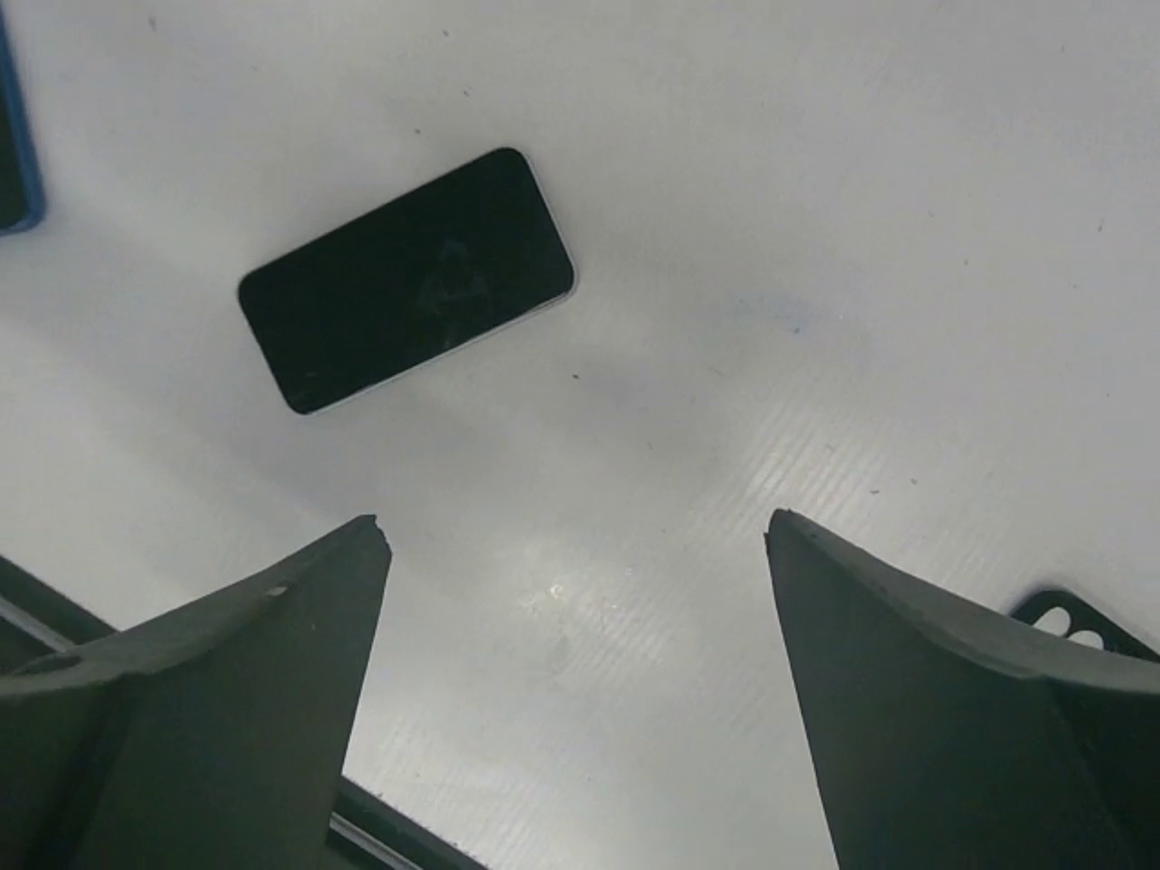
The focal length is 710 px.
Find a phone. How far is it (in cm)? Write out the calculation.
Pixel: (464, 254)
Endpoints: (261, 351), (550, 214)
Size in the image = sqrt((550 - 261)^2 + (351 - 214)^2) = 320 px
Real size: about 14.3 cm
Depth = focal length * real size / size in the image = 710 * 14.3 / 320 = 31.7 cm
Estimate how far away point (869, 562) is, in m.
0.111
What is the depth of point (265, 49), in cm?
30.7
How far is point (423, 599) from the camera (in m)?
0.334
